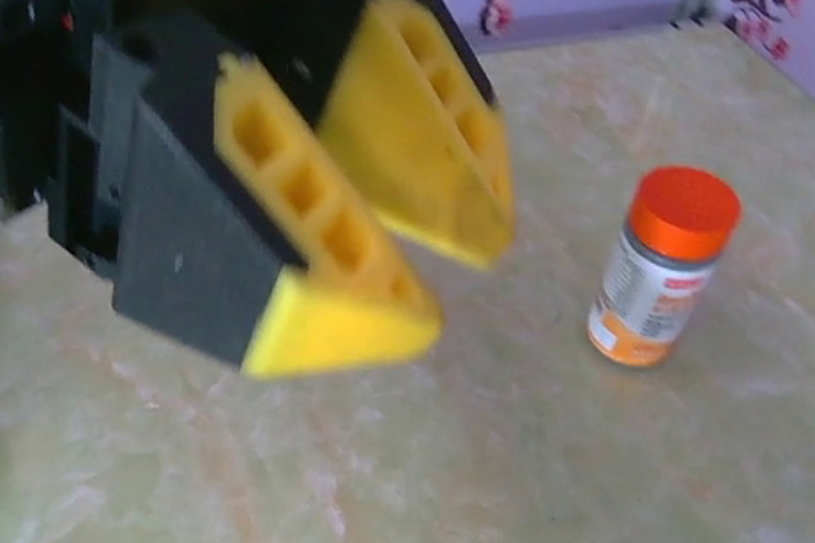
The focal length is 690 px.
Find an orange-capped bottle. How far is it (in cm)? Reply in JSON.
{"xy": [683, 218], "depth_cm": 32.8}
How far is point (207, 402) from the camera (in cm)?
37.5
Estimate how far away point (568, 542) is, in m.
0.339
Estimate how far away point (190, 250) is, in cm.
12.5
